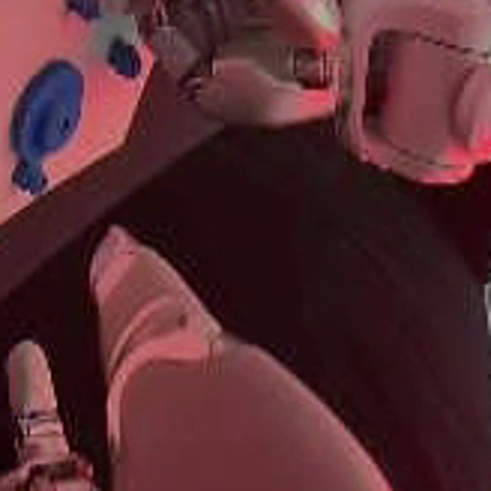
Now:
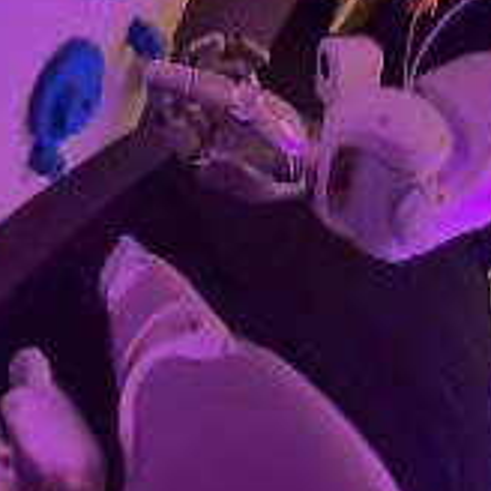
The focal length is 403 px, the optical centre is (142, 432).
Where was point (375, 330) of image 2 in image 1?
[368, 342]
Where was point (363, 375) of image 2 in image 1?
[355, 387]
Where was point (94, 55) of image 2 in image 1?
[74, 77]
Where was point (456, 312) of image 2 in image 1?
[450, 324]
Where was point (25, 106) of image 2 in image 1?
[8, 127]
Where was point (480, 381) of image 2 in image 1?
[474, 392]
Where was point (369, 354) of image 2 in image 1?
[362, 366]
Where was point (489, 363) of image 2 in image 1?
[483, 374]
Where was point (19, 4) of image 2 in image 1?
out of view
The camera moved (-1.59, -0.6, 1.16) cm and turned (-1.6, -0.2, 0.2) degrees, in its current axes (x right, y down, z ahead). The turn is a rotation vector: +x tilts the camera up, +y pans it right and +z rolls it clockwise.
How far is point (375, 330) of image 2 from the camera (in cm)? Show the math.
Match in image 1: (368, 342)
Lens distortion: too large to triangulate
Estimated depth ≈ 116.8 cm
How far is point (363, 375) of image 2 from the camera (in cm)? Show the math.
Match in image 1: (355, 387)
Lens distortion: too large to triangulate
Estimated depth ≈ 108.1 cm
